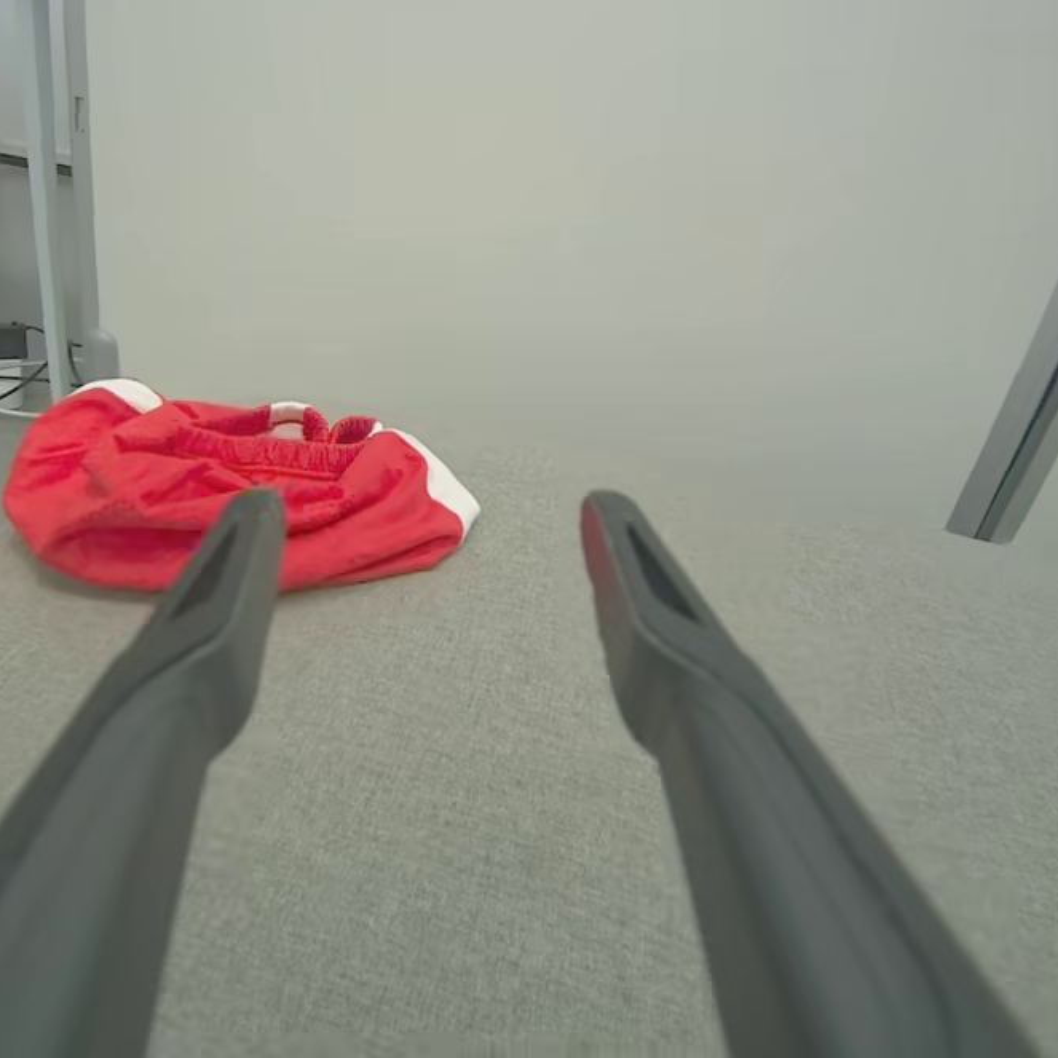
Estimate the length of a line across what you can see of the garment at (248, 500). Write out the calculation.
Physical size ≈ 22.2 cm
Edge pixels: (11, 469), (467, 529)
Size in the image = √((467 - 11)² + (529 - 469)²) = 460 px
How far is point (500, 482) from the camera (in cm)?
46.1
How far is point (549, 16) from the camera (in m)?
0.685
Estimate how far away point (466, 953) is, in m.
0.212
